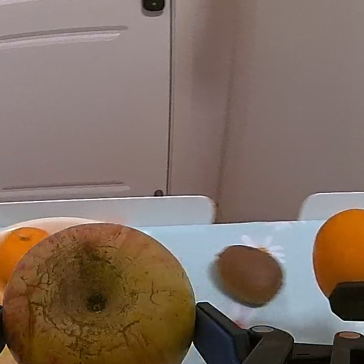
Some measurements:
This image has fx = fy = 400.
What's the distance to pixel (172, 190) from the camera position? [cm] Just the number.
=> 147
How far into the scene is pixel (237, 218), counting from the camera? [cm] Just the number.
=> 130
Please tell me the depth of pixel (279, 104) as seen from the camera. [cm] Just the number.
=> 91
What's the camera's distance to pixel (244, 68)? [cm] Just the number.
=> 112
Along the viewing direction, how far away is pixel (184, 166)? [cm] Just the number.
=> 142
